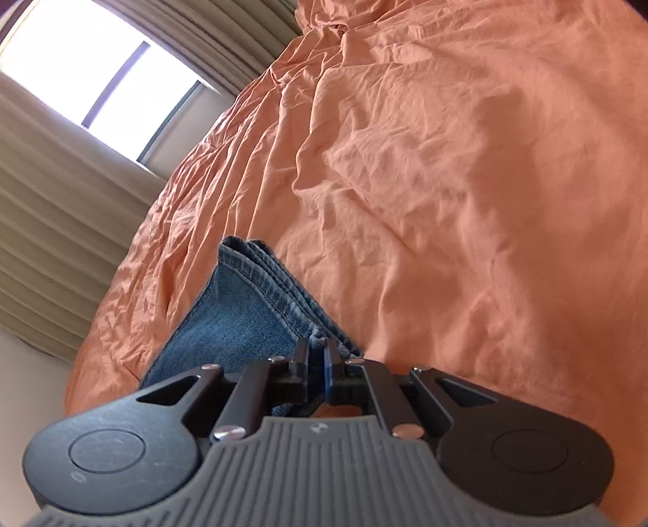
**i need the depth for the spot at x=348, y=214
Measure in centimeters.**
19.4 centimeters.

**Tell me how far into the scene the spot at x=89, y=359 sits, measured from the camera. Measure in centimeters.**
67.8 centimeters.

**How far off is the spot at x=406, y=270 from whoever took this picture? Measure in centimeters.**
14.7 centimeters.

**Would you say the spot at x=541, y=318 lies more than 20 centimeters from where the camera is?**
No.

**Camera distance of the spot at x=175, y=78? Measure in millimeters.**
1273 millimeters.

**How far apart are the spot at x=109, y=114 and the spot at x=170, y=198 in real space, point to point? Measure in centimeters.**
115.2 centimeters.

